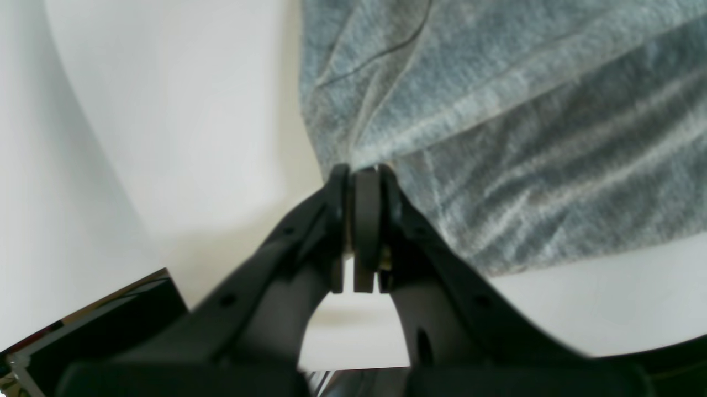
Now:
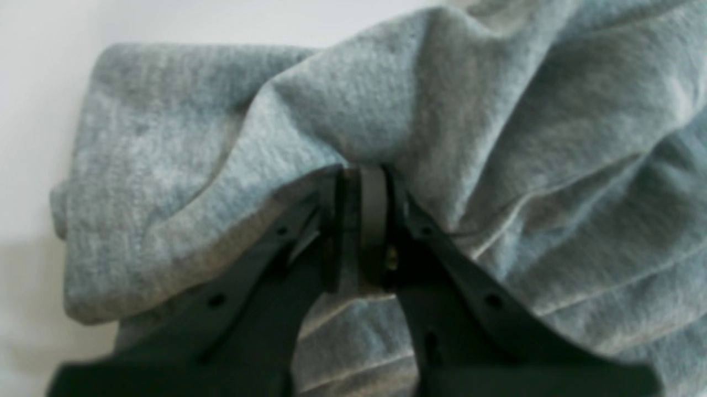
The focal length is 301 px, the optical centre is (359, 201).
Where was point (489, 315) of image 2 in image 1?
on the gripper
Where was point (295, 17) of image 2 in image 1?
out of view
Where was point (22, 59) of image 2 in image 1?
out of view
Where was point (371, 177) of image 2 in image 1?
moved
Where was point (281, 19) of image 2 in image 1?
out of view
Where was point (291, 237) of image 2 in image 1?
on the gripper
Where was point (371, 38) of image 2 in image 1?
out of view
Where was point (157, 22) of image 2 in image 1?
out of view
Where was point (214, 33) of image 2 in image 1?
out of view
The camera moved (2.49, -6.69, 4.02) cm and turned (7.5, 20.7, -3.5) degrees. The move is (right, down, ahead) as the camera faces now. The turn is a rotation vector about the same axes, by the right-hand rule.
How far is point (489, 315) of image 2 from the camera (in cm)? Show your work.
In image 1: it moves with the camera, so can't triangulate
Estimated depth ≈ 5.8 cm
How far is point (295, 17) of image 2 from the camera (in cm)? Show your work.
In image 1: out of view, so can't triangulate
Estimated depth ≈ 10.8 cm
